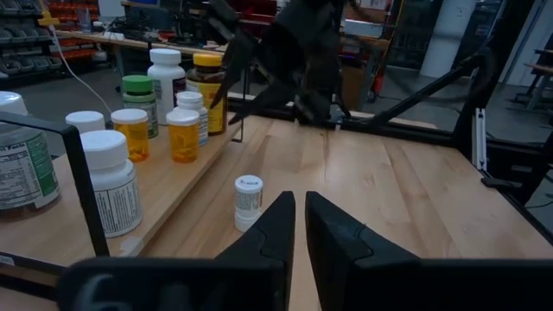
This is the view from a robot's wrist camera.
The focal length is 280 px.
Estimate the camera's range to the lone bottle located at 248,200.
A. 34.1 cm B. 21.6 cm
A. 34.1 cm
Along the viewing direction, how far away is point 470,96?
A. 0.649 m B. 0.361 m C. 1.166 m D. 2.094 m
A. 0.649 m
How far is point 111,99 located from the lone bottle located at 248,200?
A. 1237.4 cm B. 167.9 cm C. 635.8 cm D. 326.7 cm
D. 326.7 cm
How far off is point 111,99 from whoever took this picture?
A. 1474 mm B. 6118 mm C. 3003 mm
C. 3003 mm
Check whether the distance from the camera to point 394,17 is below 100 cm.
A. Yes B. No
B. No
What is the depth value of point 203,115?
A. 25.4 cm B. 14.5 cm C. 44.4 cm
C. 44.4 cm
